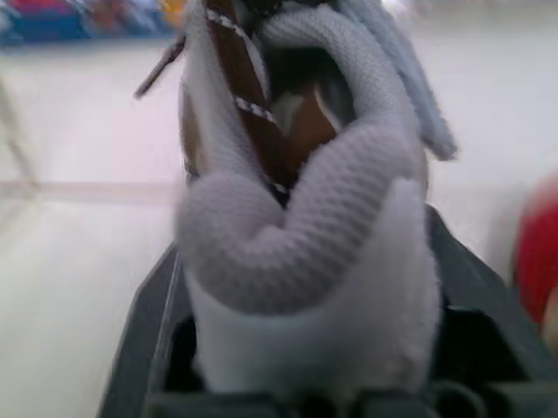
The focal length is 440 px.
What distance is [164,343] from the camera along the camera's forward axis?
0.063m

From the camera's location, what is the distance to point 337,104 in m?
0.074

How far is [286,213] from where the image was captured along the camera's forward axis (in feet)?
0.201

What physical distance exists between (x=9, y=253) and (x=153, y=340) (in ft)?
0.507

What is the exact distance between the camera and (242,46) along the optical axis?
6.6 centimetres

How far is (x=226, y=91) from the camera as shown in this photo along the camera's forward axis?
65mm

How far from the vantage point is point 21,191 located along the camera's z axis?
216mm

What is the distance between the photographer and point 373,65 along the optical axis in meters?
0.069

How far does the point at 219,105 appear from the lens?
0.213 feet

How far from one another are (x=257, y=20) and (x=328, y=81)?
1.6cm

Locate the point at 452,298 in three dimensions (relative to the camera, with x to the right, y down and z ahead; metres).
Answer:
(0.026, 0.014, 0.067)

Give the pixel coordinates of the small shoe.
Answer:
[298, 243]

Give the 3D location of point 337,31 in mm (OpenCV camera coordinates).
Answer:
(9, -29, 70)

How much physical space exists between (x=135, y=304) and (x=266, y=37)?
0.049 m
